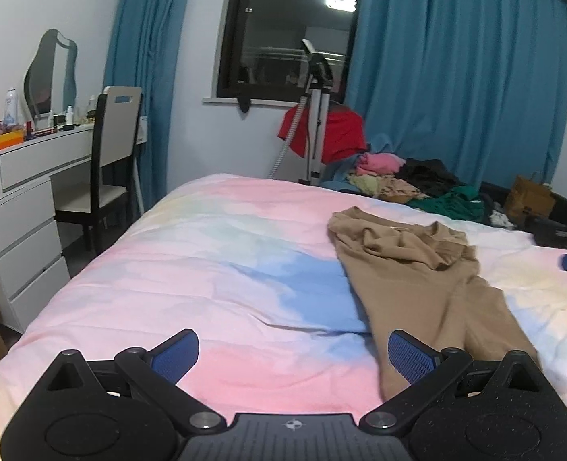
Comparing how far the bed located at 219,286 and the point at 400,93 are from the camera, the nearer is the bed located at 219,286.
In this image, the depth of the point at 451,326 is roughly 0.305 metres.
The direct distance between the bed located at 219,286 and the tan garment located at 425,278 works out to 0.279 metres.
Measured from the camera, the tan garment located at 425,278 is 0.384 metres away.
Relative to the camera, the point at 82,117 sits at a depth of 1.290 metres.
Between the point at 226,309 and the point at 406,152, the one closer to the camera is the point at 226,309.
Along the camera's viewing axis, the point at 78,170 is 1.262 metres out.
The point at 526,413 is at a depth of 0.044 metres.
